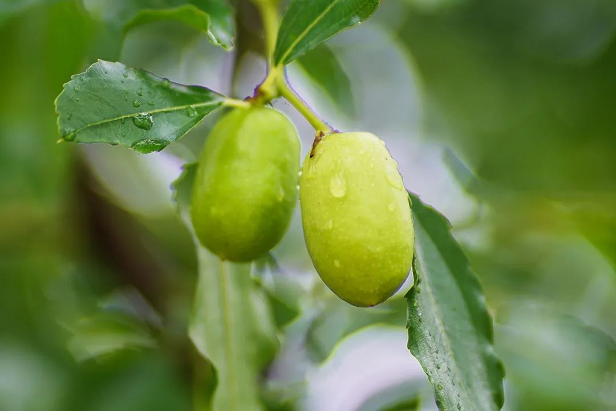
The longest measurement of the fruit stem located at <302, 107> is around 1.3 cm.
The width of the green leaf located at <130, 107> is 1.4 cm.
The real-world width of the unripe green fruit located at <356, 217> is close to 1.8 cm.
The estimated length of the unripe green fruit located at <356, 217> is 2.9 cm.
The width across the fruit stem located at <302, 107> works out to 0.2 cm.
